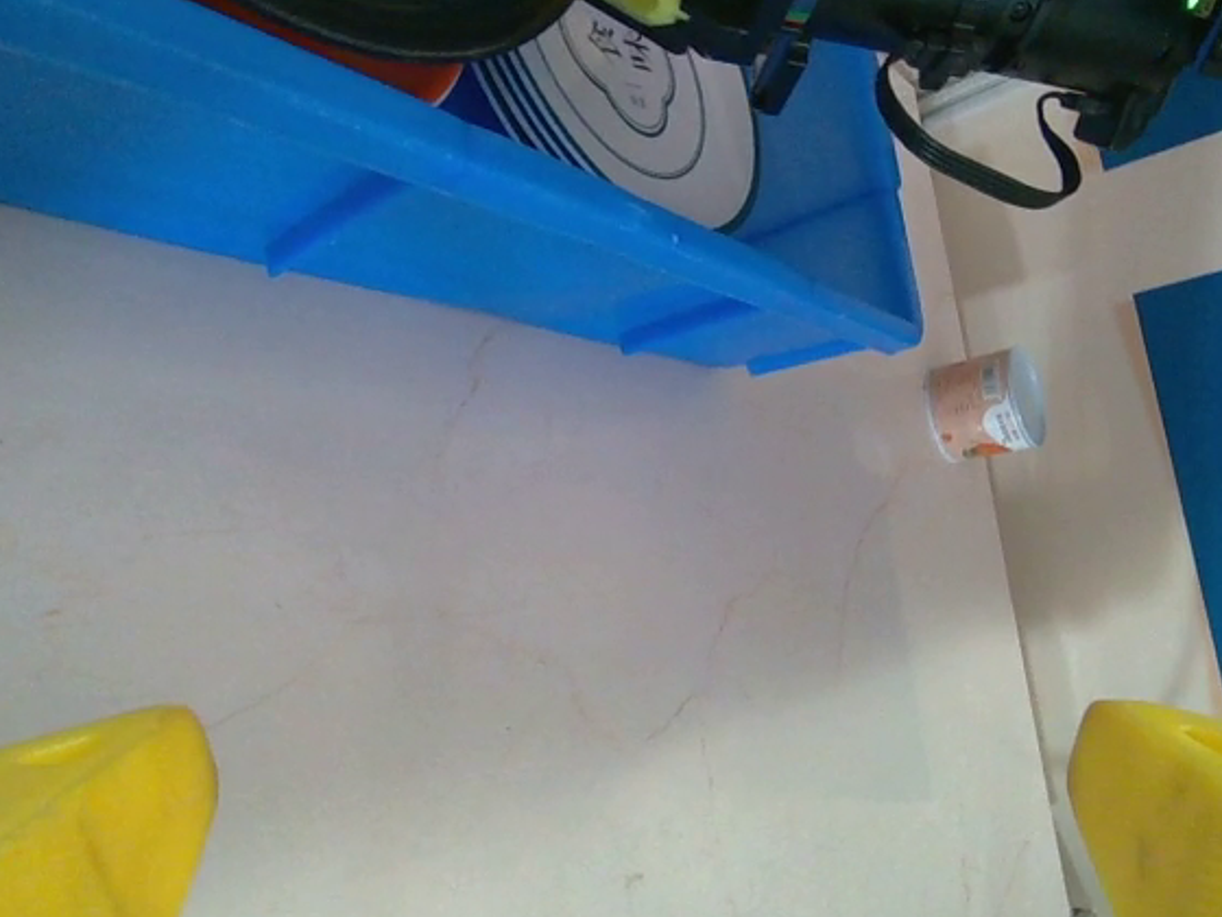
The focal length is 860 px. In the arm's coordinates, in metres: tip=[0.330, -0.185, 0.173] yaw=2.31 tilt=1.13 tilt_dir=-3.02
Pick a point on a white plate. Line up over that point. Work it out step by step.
White plate: pixel (660, 123)
Where the gripper would land: (90, 762)
Offset right in the image ≈ 0.161 m
Offset up in the image ≈ 0.258 m
Image right, in the arm's axes = (cos(yaw), sin(yaw)) = (cos(2.31), sin(2.31)) = (-0.674, 0.739)
Image up, in the arm's axes = (-sin(yaw), cos(yaw)) = (-0.739, -0.674)
Move = offset right × image right + offset up × image up = 0.161 × (-0.674, 0.739) + 0.258 × (-0.739, -0.674) = (-0.299, -0.055) m
New position = tip + move = (0.330, -0.185) + (-0.299, -0.055) = (0.031, -0.240) m
Length of the move = √((-0.299)² + (-0.055)²) = 0.304 m
Already lined up (within 0.02 m)? 0.304 ≥ 0.02, so no
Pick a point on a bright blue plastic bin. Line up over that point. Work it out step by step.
Bright blue plastic bin: pixel (97, 101)
Where the gripper would land: (90, 762)
Offset right in the image ≈ -0.045 m
Offset up in the image ≈ 0.110 m
Image right, in the arm's axes = (cos(yaw), sin(yaw)) = (cos(2.31), sin(2.31)) = (-0.674, 0.739)
Image up, in the arm's axes = (-sin(yaw), cos(yaw)) = (-0.739, -0.674)
Move = offset right × image right + offset up × image up = -0.045 × (-0.674, 0.739) + 0.110 × (-0.739, -0.674) = (-0.051, -0.107) m
New position = tip + move = (0.330, -0.185) + (-0.051, -0.107) = (0.279, -0.292) m
Length of the move = √((-0.051)² + (-0.107)²) = 0.119 m
Already lined up (within 0.02 m)? 0.119 ≥ 0.02, so no
